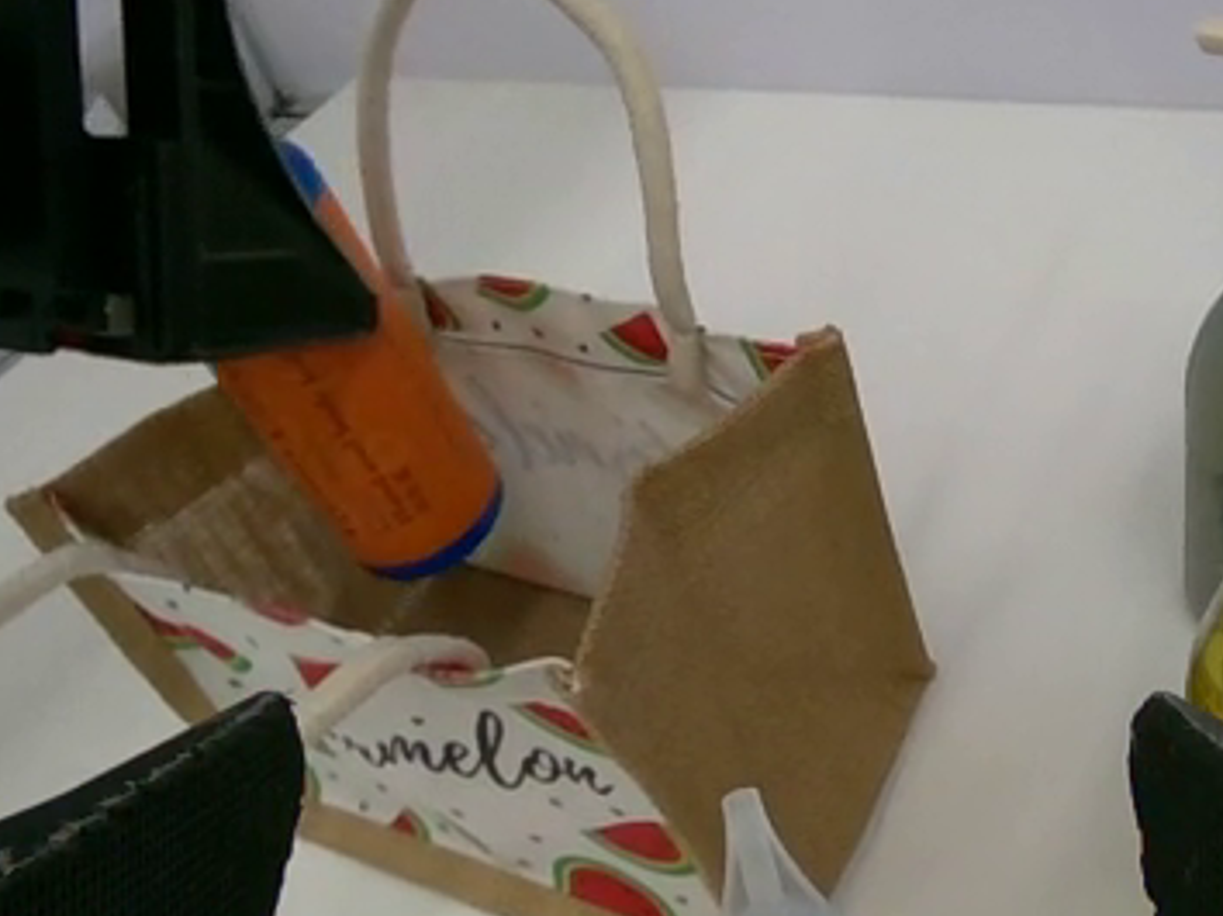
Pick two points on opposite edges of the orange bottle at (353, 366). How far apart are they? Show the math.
True size ≈ 5.8 cm
Edge pixels: (259, 430), (419, 322)
Apparent size = √((419 - 259)² + (430 - 322)²) = 193 px
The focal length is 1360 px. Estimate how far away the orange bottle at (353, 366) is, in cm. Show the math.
Depth = focal length · true size / apparent size = 1360 · 5.8 / 193 = 40.9 cm
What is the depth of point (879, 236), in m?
0.667
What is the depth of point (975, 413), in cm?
56.1
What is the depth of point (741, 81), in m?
0.801
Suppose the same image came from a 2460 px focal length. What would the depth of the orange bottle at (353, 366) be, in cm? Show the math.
Depth = focal length · true size / apparent size = 2460 · 5.8 / 193 = 73.9 cm
